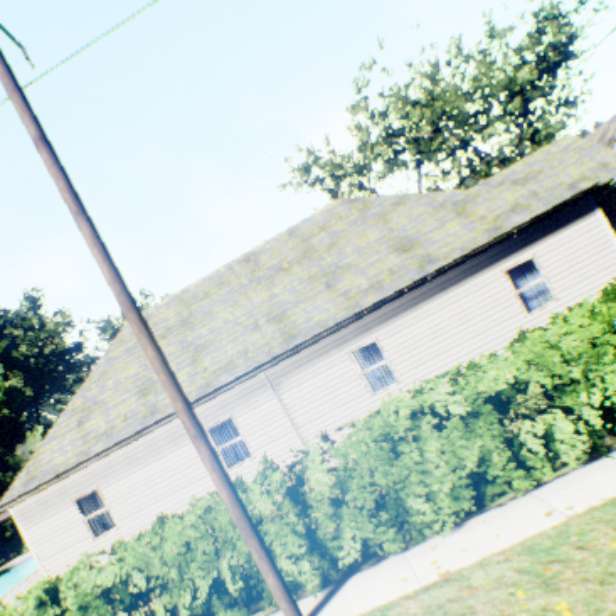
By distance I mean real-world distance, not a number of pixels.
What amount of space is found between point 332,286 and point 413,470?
11202mm

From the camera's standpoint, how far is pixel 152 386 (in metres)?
17.6

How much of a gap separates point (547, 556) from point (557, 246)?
513 inches

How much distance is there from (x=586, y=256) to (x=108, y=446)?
1530 cm

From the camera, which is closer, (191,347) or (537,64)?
(191,347)

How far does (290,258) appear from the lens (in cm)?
2034

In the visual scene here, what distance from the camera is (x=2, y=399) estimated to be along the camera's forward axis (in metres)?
40.1

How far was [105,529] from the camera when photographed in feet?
53.7

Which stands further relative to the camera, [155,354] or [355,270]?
[355,270]

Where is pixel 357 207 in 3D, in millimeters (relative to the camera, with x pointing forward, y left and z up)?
(21149, -1708, 3608)

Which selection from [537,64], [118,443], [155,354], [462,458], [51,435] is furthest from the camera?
[537,64]

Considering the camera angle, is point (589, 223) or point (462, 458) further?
point (589, 223)

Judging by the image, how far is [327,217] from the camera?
21510 millimetres

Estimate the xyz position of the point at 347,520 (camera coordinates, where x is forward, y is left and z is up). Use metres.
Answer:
(7.08, -0.51, -2.89)

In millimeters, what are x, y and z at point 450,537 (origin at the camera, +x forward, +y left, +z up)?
(6842, -1788, -2954)

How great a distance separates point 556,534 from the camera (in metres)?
5.79

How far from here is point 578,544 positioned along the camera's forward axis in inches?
214

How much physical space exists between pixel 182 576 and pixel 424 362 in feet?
34.7

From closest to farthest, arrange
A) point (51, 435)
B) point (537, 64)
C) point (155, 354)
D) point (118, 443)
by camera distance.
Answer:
point (155, 354) < point (118, 443) < point (51, 435) < point (537, 64)

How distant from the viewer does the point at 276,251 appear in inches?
831

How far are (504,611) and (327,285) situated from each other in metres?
13.7

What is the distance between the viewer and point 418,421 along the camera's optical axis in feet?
23.8

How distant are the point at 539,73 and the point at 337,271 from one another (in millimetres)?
27282
